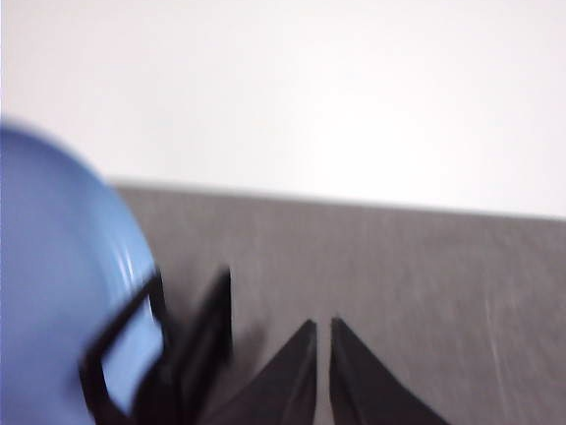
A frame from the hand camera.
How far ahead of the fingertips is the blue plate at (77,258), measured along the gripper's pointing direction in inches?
8.1 inches
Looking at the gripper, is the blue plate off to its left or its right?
left
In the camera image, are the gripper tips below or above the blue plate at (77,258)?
below
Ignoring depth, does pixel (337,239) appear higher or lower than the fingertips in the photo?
higher
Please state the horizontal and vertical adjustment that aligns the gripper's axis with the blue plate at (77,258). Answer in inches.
left by 7.4 inches, down by 2.8 inches
